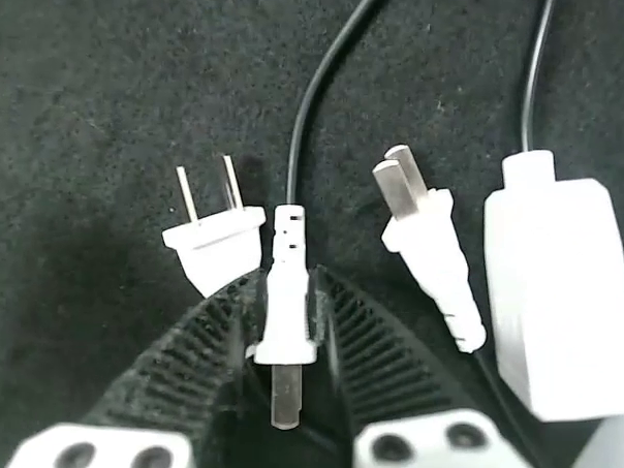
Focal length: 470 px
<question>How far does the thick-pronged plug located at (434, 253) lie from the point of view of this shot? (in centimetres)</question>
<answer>11 centimeters.</answer>
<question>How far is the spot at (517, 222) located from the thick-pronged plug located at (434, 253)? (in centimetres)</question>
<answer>2 centimeters.</answer>
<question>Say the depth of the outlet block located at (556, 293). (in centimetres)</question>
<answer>10 centimeters.</answer>
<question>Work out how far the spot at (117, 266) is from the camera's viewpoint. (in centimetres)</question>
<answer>13 centimeters.</answer>
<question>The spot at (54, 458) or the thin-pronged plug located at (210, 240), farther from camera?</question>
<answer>The thin-pronged plug located at (210, 240).</answer>
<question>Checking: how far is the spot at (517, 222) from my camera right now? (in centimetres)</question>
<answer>10 centimeters.</answer>
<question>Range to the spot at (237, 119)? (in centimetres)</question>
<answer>13 centimeters.</answer>
